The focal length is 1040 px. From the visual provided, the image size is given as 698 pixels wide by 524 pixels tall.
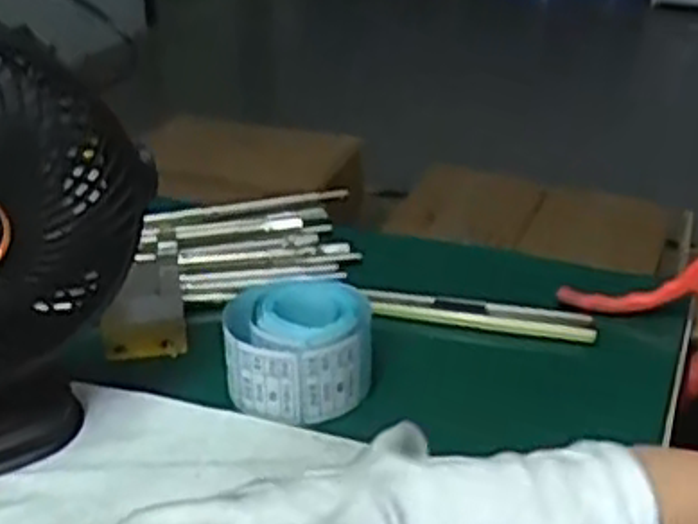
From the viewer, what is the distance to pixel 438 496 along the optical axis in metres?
0.27

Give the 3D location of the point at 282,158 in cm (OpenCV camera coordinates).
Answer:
(-8.6, -13.3, 135.4)

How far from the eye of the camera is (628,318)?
1.770ft

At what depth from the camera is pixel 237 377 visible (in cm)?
47.1

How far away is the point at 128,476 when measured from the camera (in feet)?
1.39

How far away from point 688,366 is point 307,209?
0.798ft

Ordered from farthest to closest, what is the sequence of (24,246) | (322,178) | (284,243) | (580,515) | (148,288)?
(322,178) > (284,243) > (148,288) > (24,246) > (580,515)

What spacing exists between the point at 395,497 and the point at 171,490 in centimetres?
17.4

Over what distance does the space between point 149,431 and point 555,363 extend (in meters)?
0.21

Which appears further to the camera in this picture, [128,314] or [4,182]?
[128,314]

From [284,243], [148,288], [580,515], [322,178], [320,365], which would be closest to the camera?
[580,515]

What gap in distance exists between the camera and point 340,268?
1.984 feet

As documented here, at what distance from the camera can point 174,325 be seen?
0.52 metres

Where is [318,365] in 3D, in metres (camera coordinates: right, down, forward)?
(-0.014, 0.046, 0.459)

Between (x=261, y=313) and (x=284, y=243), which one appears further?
(x=284, y=243)

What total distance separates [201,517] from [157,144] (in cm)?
110.3

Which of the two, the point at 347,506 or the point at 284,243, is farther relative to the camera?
the point at 284,243

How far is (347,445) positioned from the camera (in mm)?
440

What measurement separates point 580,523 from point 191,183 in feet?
3.84

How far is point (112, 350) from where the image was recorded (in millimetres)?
519

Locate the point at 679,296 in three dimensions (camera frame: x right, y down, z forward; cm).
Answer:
(16.6, 1.8, 53.0)

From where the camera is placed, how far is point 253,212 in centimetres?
65.1

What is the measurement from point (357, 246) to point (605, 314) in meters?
0.15
